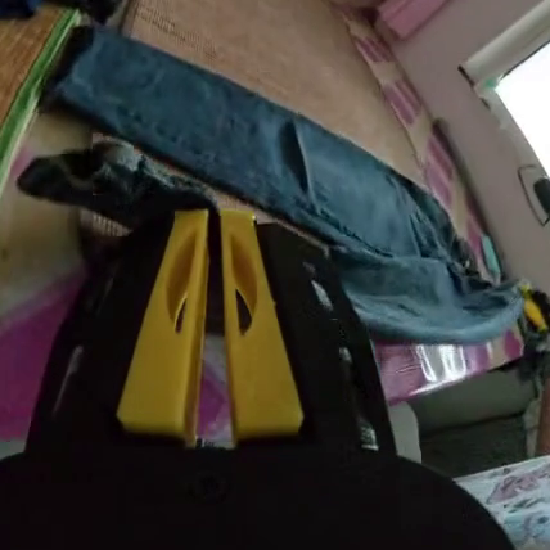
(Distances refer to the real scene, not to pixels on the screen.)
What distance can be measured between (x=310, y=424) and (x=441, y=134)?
6.467 feet

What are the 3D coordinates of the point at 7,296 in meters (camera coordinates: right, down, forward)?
(-0.207, 0.025, 0.234)

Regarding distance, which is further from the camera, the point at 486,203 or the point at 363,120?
the point at 486,203

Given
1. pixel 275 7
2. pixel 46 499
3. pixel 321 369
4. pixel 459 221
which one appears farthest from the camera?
pixel 459 221

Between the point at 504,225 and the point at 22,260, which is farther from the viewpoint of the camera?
the point at 504,225

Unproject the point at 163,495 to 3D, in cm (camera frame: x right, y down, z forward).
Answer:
(-1.6, 3.5, 5.0)

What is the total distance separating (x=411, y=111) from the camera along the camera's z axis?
1.455m

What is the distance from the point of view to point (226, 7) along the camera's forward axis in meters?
0.658

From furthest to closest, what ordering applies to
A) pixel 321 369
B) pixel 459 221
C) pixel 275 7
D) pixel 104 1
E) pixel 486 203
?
pixel 486 203 > pixel 459 221 > pixel 275 7 > pixel 104 1 > pixel 321 369

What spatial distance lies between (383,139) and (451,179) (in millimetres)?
637

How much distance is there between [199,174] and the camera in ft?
1.338

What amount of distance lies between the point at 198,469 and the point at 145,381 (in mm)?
23

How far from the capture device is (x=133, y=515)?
0.047 metres

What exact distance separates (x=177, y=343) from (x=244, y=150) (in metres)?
0.454

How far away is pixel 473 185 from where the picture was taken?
5.214 feet

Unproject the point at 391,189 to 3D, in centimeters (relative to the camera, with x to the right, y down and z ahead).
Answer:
(27.1, -18.7, 79.6)

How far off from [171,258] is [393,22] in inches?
94.09

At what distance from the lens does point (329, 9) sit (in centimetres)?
135.4

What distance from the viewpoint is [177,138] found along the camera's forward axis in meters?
0.407

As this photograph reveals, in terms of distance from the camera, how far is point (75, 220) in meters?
0.293

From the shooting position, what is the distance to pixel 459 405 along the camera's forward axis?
1.513 meters

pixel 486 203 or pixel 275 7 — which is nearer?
pixel 275 7

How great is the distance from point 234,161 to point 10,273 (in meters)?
0.317
